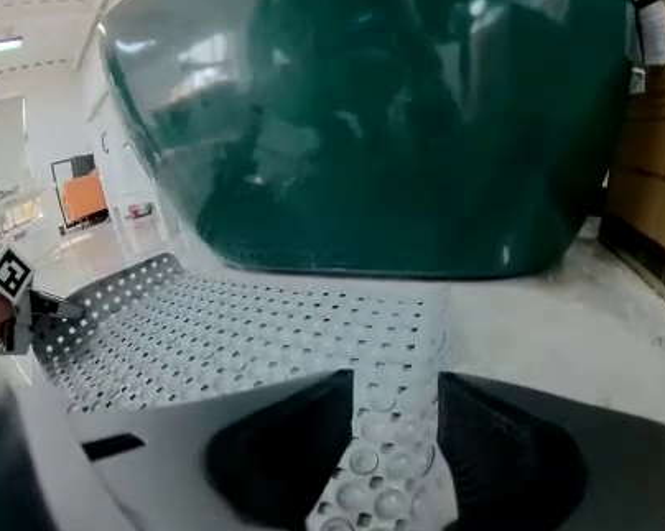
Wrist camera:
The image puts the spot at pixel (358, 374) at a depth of 0.234 m.
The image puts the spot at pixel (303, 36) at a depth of 0.215 m.
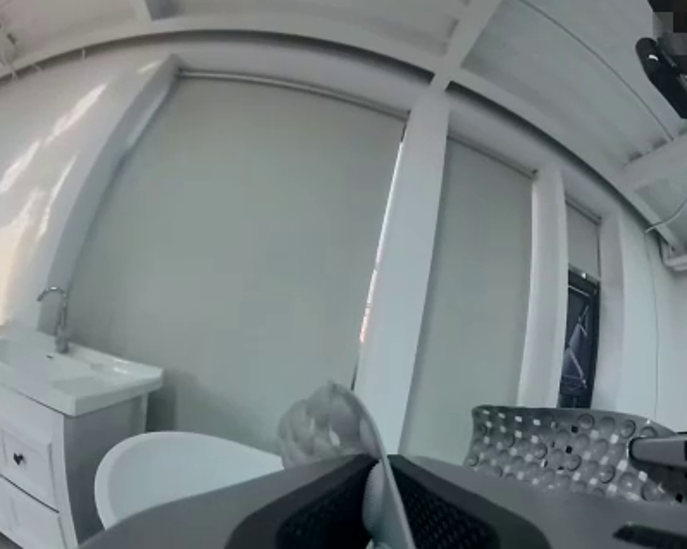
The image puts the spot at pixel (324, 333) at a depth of 1.175 m.
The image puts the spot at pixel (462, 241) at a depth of 1.412 m.
